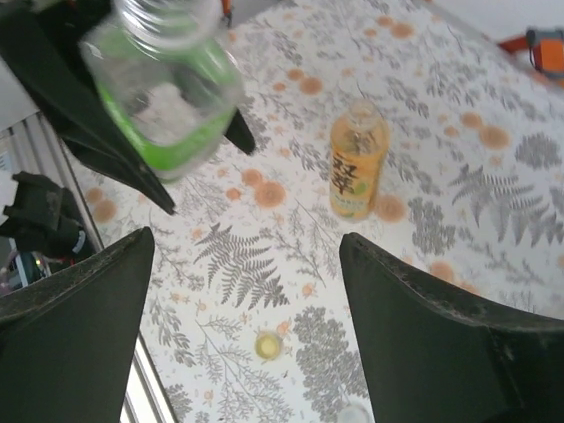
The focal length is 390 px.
Range to the pale yellow cap?
A. 32.0 inches
B. 19.3 inches
B.
Edge to edge, how wide is the pale yellow cap?
A. 0.8 inches
B. 2.1 inches
C. 1.3 inches
D. 0.5 inches
C.
What distance separates the yellow label at (356, 164) from the pale yellow cap at (267, 345)?
A. 9.9 inches
B. 5.0 inches
A.
